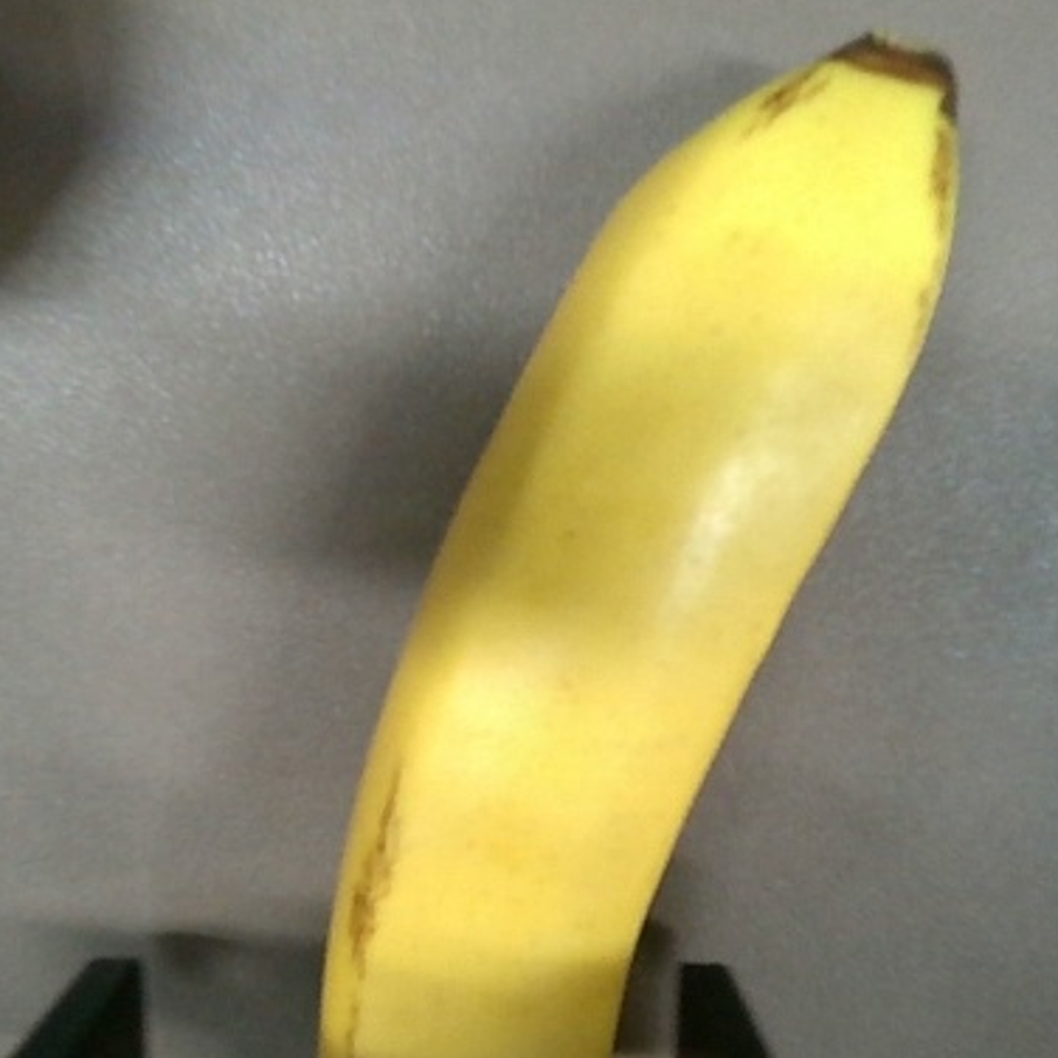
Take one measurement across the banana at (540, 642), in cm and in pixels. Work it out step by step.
Actual size ~ 3.6 cm
Opposite edges: (419, 607), (741, 701)
Size in pixels = sqrt((741 - 419)**2 + (701 - 607)**2) = 335 px
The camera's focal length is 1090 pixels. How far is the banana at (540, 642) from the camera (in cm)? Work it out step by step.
Depth = focal length * actual size / size in pixels = 1090 * 3.6 / 335 = 11.7 cm
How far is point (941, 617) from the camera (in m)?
0.145
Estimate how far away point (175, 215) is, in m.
0.135
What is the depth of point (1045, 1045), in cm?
16.0
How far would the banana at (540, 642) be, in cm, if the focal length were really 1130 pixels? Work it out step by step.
Depth = focal length * actual size / size in pixels = 1130 * 3.6 / 335 = 12.1 cm
